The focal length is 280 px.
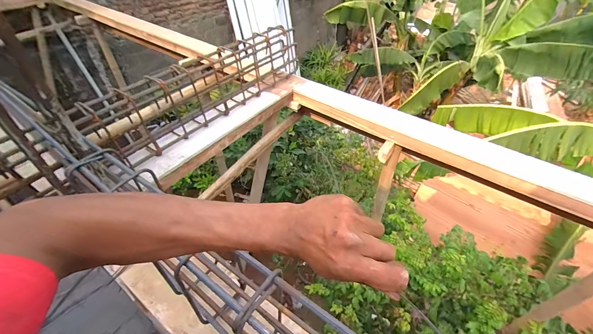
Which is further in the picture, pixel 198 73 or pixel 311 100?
pixel 311 100

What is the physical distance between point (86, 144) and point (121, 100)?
0.252 m

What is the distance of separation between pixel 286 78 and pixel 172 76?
0.618 metres

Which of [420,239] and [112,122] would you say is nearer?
[112,122]

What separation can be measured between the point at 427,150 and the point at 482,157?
32.27 inches

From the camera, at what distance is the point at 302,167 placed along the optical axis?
284.4 cm

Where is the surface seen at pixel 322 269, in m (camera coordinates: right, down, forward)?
(0.025, 0.098, 0.264)

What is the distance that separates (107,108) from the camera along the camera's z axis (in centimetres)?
81.0

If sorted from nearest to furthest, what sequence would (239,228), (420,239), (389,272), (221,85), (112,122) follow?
1. (389,272)
2. (239,228)
3. (112,122)
4. (221,85)
5. (420,239)

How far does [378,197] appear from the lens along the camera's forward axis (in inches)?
59.33

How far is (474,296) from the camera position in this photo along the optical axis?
1.616m

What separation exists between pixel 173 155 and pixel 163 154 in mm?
38

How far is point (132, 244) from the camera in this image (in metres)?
0.267

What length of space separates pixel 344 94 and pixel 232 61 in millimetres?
713

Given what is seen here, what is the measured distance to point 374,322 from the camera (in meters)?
1.900

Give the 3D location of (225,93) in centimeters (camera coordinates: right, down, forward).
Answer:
(-30.3, -31.5, 117.9)

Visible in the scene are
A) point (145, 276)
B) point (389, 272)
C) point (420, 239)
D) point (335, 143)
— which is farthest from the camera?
point (335, 143)

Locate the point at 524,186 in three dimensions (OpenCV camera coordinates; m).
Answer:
(0.837, 0.073, 1.012)

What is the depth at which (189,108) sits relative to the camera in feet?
3.520

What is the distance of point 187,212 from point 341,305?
5.183 feet

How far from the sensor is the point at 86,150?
653mm

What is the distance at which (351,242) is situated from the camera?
0.806ft

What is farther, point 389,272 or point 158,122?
point 158,122
